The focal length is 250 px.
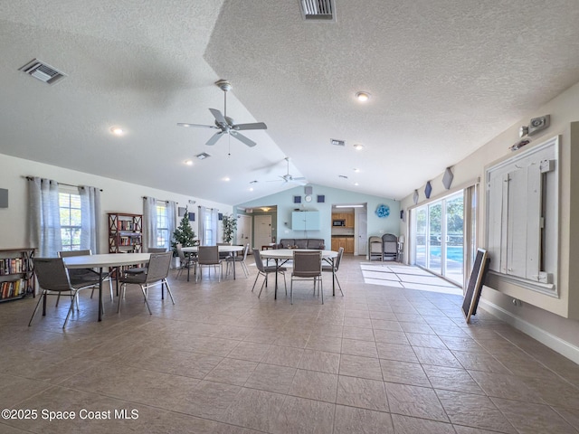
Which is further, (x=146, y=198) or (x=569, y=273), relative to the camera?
(x=146, y=198)

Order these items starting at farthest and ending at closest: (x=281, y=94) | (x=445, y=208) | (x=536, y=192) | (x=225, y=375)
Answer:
(x=445, y=208) → (x=281, y=94) → (x=536, y=192) → (x=225, y=375)

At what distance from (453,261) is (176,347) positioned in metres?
5.84

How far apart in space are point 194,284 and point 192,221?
408cm

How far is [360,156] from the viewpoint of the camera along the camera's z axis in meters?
5.38

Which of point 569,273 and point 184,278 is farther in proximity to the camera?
point 184,278

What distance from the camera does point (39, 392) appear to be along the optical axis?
1.75 metres

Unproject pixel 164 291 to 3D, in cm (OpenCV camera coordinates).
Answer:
(-231, 138, 471)

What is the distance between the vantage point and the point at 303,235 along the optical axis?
1116cm

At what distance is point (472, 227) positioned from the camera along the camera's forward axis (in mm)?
4102

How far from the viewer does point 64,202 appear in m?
5.04

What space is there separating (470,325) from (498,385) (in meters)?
1.33

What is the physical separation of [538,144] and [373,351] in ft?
7.96

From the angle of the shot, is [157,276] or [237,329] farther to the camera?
[157,276]

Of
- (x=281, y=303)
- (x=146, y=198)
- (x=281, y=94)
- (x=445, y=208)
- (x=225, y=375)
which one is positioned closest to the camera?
(x=225, y=375)

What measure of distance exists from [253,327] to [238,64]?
2.94 m

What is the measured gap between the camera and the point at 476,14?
1.63m

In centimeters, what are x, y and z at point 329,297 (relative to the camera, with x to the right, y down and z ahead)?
(69, 137, 438)

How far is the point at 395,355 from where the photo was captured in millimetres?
2287

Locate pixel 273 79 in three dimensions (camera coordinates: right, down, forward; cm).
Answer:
(-18, -158, 292)

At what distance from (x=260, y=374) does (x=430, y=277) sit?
5569 mm

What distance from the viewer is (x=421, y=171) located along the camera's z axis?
553 cm

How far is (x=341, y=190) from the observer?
1073 cm
